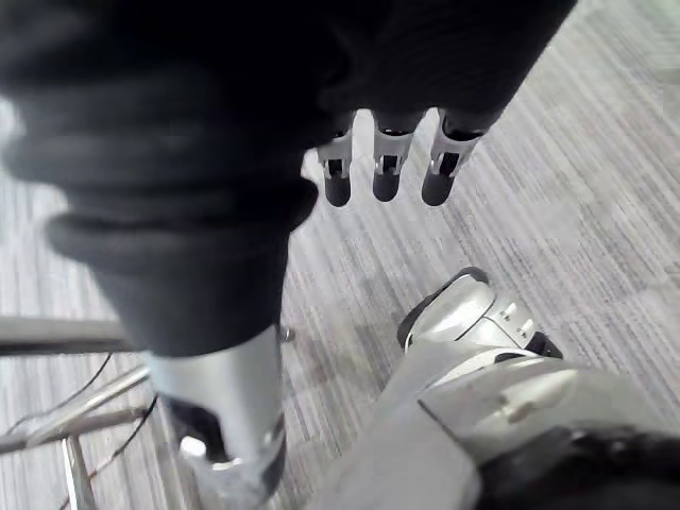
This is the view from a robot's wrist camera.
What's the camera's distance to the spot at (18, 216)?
100.8 cm
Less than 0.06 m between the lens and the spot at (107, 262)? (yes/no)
No
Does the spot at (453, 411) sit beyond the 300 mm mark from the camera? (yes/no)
No
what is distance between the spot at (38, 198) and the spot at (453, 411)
130.5 cm
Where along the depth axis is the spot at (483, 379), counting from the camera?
16.4 cm
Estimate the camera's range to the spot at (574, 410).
13.3 cm
